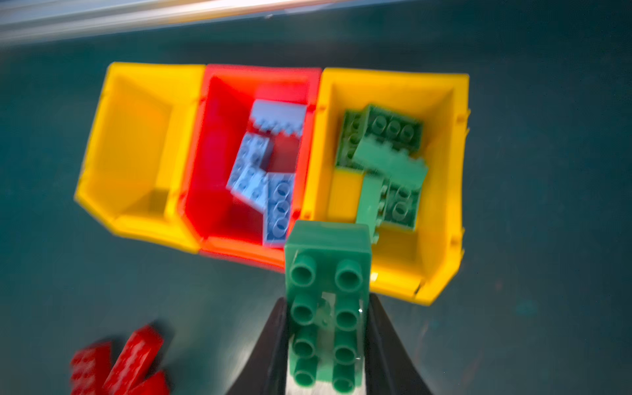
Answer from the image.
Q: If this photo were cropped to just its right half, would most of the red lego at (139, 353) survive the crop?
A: no
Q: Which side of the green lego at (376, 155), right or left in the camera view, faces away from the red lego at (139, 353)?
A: right
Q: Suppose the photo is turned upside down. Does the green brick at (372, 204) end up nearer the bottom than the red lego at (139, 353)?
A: yes
